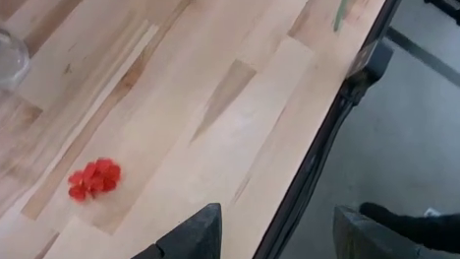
Would the left arm have the shorter reach to the stray red bloom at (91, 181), if arms stood at the photo's left and right edges?
[A] yes [B] no
Answer: A
Nudge the vase a little leftward in the picture: are the stray red bloom and the vase then closer together or further apart?
[A] further apart [B] closer together
Answer: A
Suppose the photo is turned upside down. Does the stray red bloom end up nearer the top than the vase?
[A] yes [B] no
Answer: A
Where would you grab the vase, its left or right side, to pull it in toward the middle of the image?
[A] right [B] left
Answer: A
